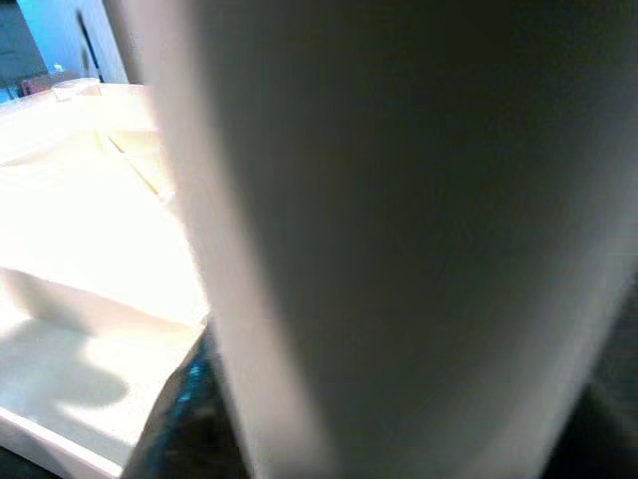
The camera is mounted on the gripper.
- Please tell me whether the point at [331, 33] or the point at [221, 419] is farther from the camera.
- the point at [221, 419]
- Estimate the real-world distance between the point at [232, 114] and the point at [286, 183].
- roughly 8mm
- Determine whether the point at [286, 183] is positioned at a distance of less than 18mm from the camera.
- nope
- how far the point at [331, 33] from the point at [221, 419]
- roughly 57mm
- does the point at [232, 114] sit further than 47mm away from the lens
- nope
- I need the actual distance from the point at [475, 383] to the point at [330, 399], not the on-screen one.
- roughly 19mm
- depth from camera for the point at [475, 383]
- roughly 53mm
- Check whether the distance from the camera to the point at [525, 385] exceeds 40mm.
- yep
